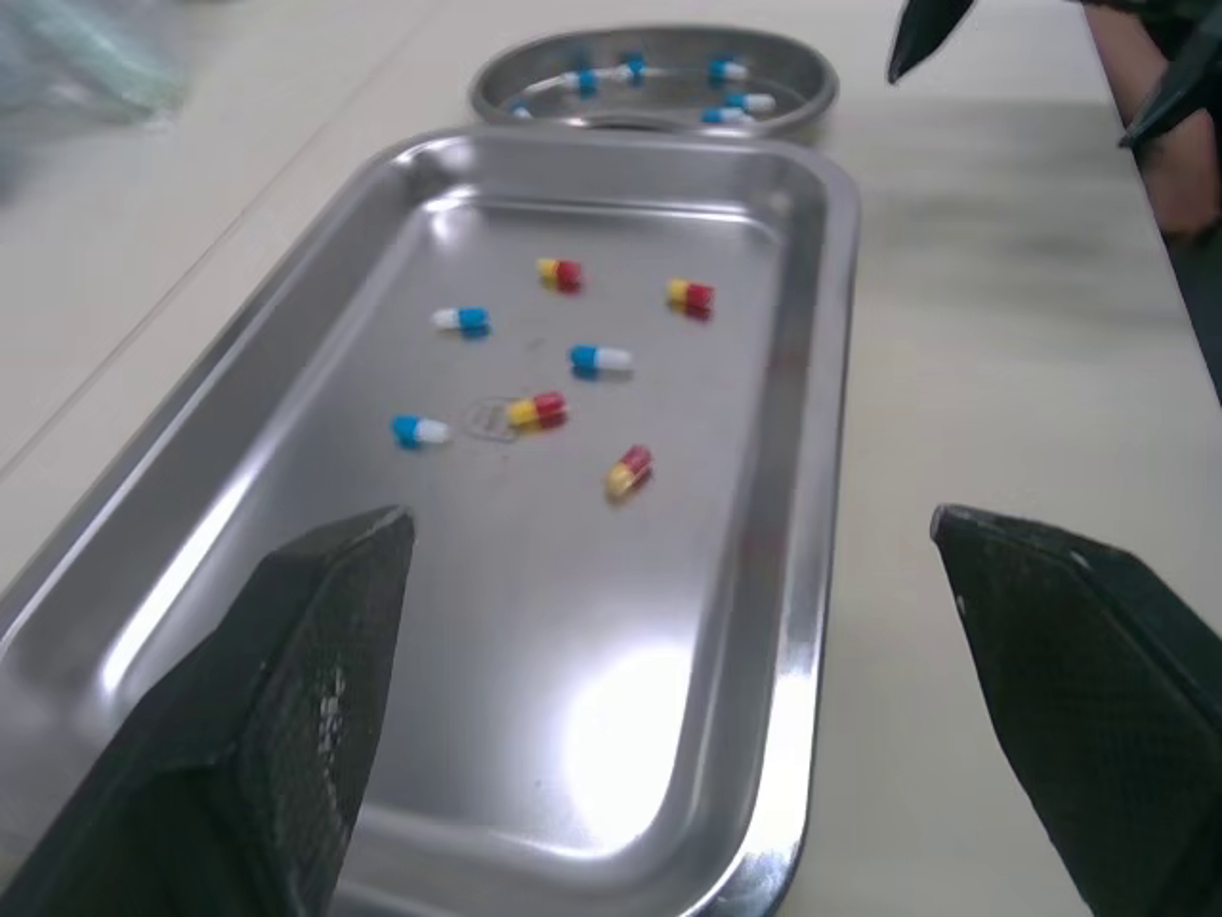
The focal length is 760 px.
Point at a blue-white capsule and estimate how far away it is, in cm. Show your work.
Pixel: (587, 358)
Edges: (571, 360), (631, 360)
Size in pixels = 631 - 571 = 60 px
Physical size ≈ 2.1 cm
Depth = focal length * physical size / size in pixels = 760 * 2.1 / 60 = 26.6 cm
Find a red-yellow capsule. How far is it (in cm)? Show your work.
Pixel: (634, 467)
Edges: (608, 492), (648, 452)
Size in pixels = sqrt((648 - 608)^2 + (492 - 452)^2) = 57 px
Physical size ≈ 1.8 cm
Depth = focal length * physical size / size in pixels = 760 * 1.8 / 57 = 24.0 cm
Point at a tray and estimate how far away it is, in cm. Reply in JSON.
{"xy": [600, 726], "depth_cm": 18.8}
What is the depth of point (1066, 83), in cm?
36.9
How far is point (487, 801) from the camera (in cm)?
17.8
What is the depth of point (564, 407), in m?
0.255
